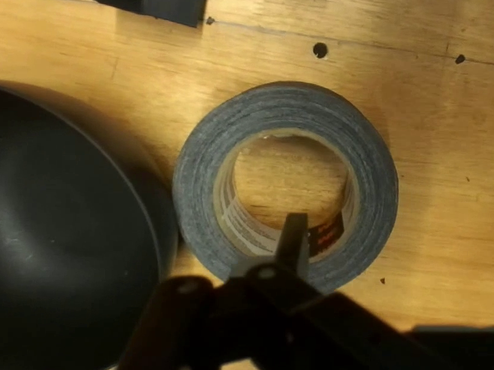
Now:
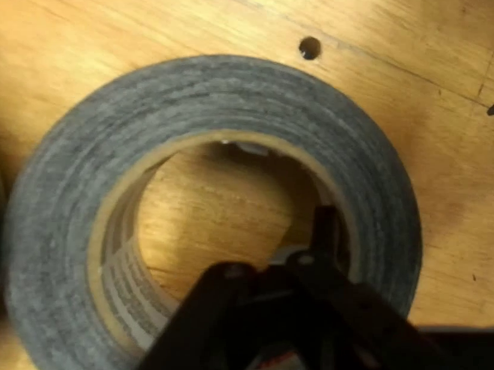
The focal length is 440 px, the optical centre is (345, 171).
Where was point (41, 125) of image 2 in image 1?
[177, 136]
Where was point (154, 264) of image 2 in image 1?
[258, 203]
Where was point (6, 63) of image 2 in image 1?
[152, 105]
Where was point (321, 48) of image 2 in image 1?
[327, 48]
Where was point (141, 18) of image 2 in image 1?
[215, 60]
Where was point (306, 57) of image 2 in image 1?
[319, 56]
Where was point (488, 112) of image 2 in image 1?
[456, 61]
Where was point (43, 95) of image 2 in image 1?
[175, 119]
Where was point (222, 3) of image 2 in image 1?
[259, 37]
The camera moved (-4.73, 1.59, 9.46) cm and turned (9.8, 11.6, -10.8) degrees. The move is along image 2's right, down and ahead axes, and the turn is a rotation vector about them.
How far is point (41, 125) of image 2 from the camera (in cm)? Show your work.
Same point in image 1: (177, 136)
Lens distortion: small
Corrected for the turn = (177, 136) rotated by (-9.8, -11.6, 10.8) degrees = (70, 169)
Shift in y = 169 - 125 = 44 px
Pixels from centre = 169 - 171 = -2 px
Depth = (focal length * move down - pixels from centre * move ahead) / shift = (440 * 1.59 - (-2) * 9.46) / 44 = (699.6 - (-18.92)) / 44 = 718.52 / 44 = 16.3 cm
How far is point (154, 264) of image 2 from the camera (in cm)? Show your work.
Same point in image 1: (258, 203)
Lens distortion: small
Corrected for the turn = (258, 203) rotated by (-9.8, -11.6, 10.8) degrees = (144, 257)
Shift in x = 144 - 154 = -10 px
Pixels from centre = 144 - 345 = -201 px
Depth = (focal length * move right - pixels from centre * move ahead) / shift = (440 * (-4.73) - (-201) * 9.46) / (-10) = (-2081.2 - (-1901.46)) / (-10) = -179.74 / (-10) = 18.0 cm
